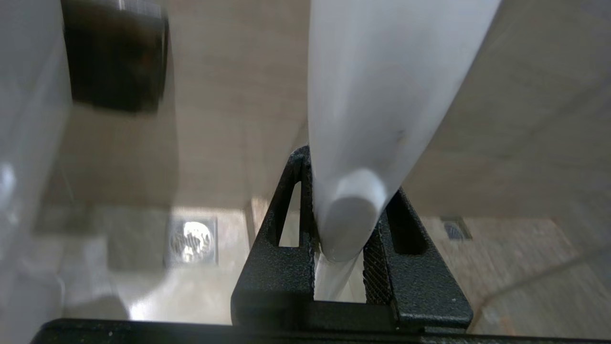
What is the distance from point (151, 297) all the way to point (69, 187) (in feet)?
0.79

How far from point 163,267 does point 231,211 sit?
0.18 metres

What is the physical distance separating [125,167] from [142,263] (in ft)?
0.59

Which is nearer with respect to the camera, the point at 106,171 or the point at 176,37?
the point at 176,37

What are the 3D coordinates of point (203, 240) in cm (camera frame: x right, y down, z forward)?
(-21.1, 14.0, 63.2)

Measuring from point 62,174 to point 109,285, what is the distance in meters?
0.20

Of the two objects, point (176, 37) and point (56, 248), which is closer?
point (176, 37)

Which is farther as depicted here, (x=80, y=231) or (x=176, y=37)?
(x=80, y=231)

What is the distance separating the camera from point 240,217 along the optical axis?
2.277ft

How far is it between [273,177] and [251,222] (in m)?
0.12

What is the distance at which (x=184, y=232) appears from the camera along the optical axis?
62.8 cm

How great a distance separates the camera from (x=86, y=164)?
19.76 inches

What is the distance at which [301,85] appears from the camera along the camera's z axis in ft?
1.54

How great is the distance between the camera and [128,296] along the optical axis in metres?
0.52

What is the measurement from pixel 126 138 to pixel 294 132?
10.58 inches

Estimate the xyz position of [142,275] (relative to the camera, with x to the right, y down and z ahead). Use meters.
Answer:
(-0.295, 0.187, 0.552)

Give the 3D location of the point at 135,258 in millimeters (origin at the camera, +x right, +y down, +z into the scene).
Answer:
(-316, 159, 566)

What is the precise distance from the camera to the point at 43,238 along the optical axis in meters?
0.53

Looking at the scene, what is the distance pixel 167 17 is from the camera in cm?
35.2

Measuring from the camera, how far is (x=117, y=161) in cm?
51.2

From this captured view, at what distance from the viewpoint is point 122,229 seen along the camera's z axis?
589 mm
